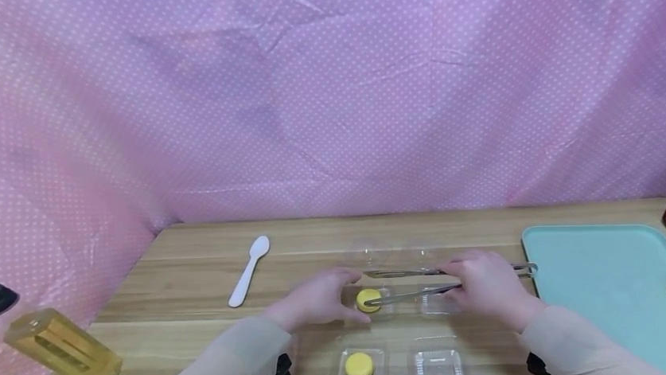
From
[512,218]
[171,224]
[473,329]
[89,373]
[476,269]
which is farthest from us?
[171,224]

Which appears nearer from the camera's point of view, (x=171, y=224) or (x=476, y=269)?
(x=476, y=269)

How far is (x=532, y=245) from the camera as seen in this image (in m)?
0.56

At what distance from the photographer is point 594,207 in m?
0.64

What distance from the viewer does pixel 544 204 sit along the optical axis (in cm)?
65.2

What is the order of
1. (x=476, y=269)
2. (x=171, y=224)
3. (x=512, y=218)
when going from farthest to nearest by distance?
(x=171, y=224)
(x=512, y=218)
(x=476, y=269)

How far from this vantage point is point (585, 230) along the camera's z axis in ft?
1.84

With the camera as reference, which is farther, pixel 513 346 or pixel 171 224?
pixel 171 224

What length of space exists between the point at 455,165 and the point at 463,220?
13.3 cm

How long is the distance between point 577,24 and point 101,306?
857 millimetres

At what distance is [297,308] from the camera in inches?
17.06

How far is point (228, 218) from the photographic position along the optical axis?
77.9 cm

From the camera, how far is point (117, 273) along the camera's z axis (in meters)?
0.68

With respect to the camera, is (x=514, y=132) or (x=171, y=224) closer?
(x=514, y=132)

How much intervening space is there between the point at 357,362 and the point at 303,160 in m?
0.38

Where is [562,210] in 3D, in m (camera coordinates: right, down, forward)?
(0.435, 0.048, 0.648)

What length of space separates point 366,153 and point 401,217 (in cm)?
17.6

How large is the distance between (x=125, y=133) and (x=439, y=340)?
604mm

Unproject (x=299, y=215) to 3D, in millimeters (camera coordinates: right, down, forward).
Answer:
(-65, 62, 748)

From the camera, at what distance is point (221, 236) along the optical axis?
74.3 cm

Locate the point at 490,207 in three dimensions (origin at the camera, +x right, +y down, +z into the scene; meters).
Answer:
(0.309, 0.042, 0.690)

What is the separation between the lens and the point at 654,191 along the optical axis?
0.60m

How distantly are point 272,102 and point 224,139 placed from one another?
0.382 ft
